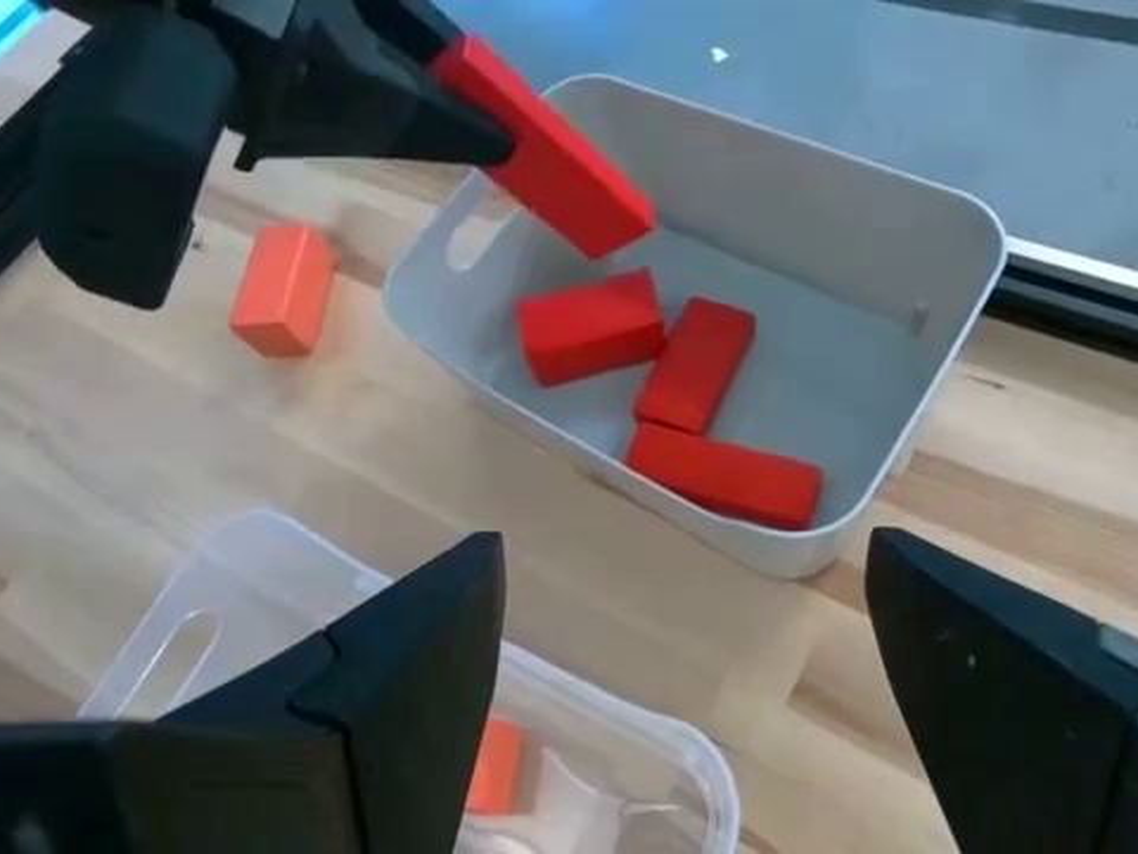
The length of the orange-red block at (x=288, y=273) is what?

7.1 cm.

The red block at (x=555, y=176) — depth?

25.4 cm.

